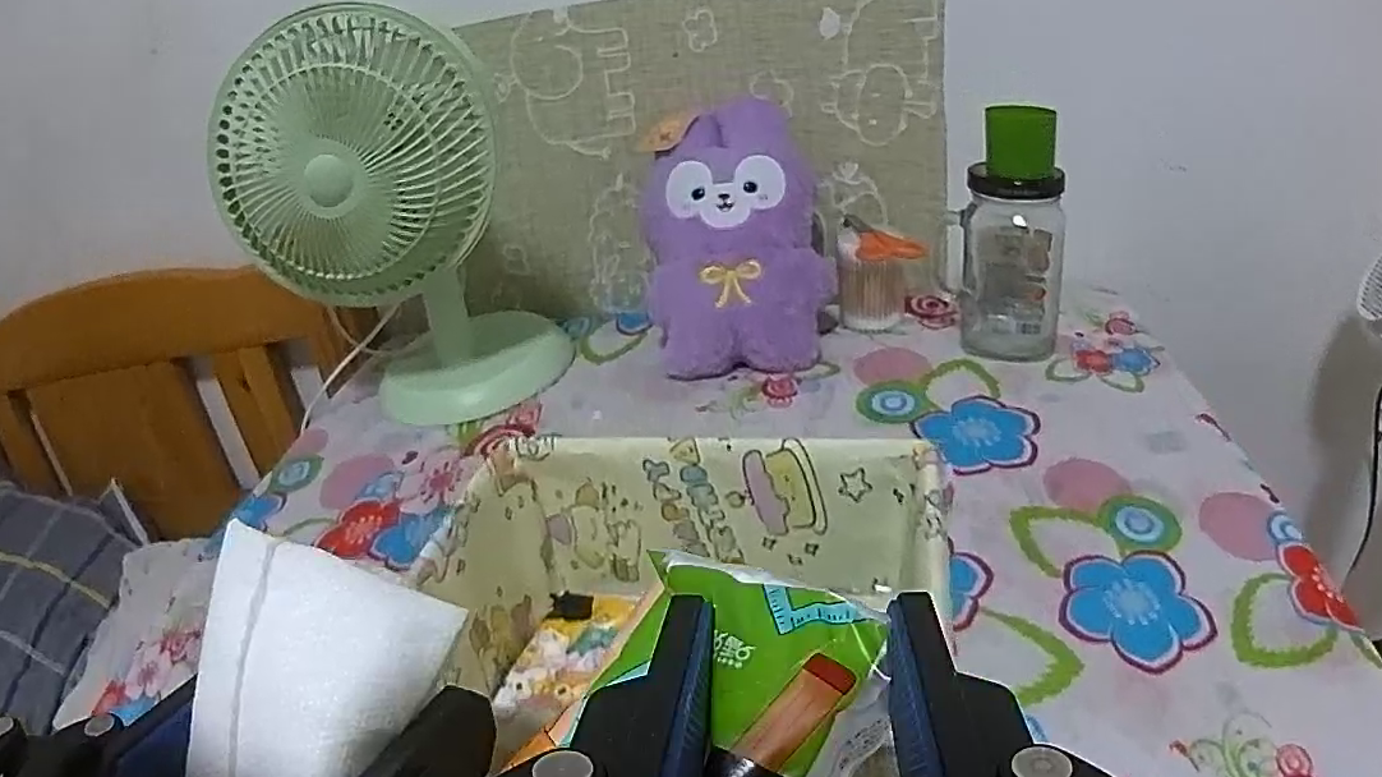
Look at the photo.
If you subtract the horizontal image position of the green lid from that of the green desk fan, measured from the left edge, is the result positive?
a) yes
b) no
b
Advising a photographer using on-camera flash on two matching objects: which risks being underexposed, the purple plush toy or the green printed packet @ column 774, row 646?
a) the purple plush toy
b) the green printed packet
a
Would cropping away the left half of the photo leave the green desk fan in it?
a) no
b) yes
a
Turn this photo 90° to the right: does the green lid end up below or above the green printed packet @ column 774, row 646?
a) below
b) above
a
